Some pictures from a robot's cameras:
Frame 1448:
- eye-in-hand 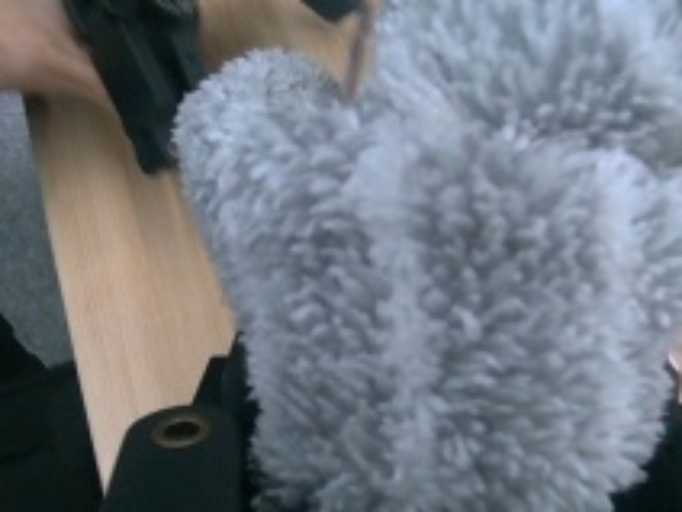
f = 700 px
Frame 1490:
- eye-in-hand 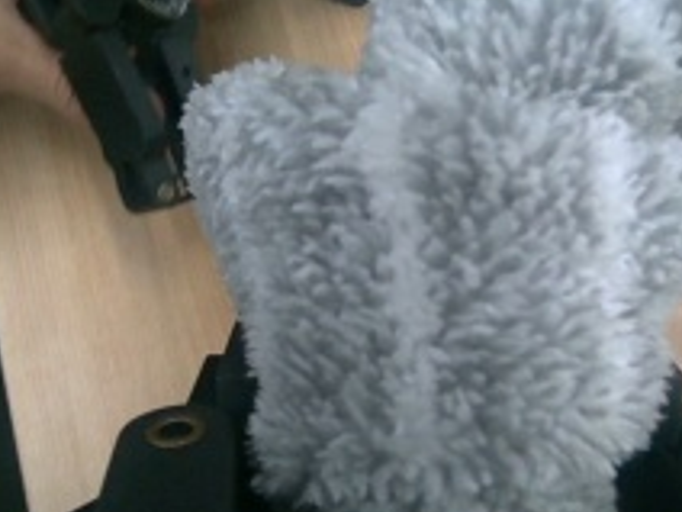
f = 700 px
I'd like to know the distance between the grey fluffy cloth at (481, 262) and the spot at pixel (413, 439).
0.7 inches.
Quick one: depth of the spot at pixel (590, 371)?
2.6 inches.
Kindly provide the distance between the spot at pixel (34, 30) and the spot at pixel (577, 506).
8.2 inches.
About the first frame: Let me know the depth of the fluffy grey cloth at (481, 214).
2.6 inches.
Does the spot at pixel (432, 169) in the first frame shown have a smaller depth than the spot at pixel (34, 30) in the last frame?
Yes.
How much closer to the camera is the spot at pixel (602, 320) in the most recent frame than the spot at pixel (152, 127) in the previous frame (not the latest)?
8.0 inches.
